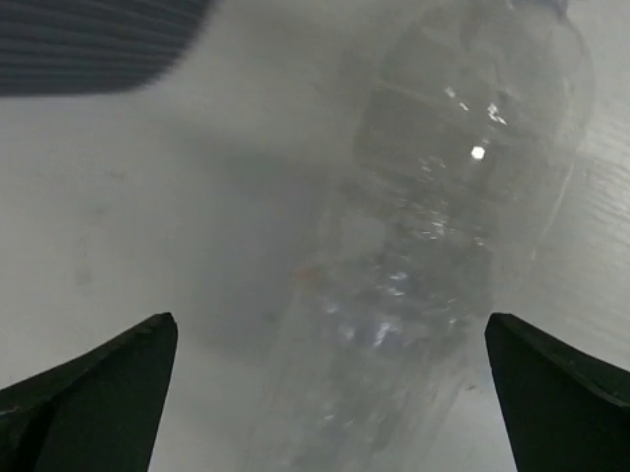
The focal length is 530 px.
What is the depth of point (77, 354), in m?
0.262
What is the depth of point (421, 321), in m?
0.203
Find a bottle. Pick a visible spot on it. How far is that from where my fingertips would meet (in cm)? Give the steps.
Where the fingertips would meet: pixel (329, 325), depth ≈ 14.9 cm
Bottle: pixel (447, 199), depth ≈ 19.1 cm
Forward = object depth - fingertip depth = 19.1 - 14.9 = 4.2 cm
Right of the fingertips ≈ 4.2 cm
Down from the fingertips ≈ -3.9 cm
Distance = sqrt(forward^2 + right^2 + down^2) = sqrt(4.2^2 + 4.2^2 + (-3.9)^2) = 7.1 cm
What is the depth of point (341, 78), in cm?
19.4
